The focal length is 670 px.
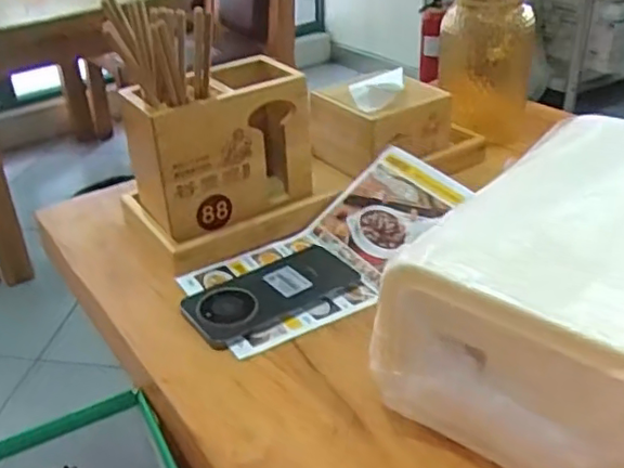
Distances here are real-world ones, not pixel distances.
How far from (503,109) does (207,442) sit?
2.023ft

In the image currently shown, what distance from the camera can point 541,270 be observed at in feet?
1.341

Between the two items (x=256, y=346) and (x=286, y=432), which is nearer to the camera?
(x=286, y=432)

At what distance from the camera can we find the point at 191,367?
0.543 metres

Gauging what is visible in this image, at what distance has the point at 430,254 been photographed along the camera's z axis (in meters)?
0.429

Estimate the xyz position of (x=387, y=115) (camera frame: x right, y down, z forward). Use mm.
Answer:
(83, -131, 746)

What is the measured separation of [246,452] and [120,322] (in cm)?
19.5

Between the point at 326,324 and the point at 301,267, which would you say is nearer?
the point at 326,324

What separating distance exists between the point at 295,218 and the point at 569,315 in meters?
0.381

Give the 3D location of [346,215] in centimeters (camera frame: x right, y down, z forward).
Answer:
(3.5, -2.0, 70.4)

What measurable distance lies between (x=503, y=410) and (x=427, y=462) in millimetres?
69

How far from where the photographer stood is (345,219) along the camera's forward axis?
0.703 m

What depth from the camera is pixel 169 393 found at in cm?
51.8

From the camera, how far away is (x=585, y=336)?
1.190 ft

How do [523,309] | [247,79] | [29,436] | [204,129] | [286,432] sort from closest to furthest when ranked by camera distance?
[523,309], [286,432], [29,436], [204,129], [247,79]

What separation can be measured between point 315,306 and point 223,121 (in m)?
0.194

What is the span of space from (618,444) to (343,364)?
0.219 meters

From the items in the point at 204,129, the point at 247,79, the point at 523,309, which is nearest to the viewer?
the point at 523,309

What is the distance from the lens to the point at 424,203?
0.666 meters

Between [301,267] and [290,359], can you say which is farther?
[301,267]

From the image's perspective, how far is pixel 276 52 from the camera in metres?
2.352

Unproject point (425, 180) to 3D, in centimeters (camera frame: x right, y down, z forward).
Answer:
(11.4, -5.4, 68.4)

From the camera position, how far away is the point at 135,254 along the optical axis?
0.696m
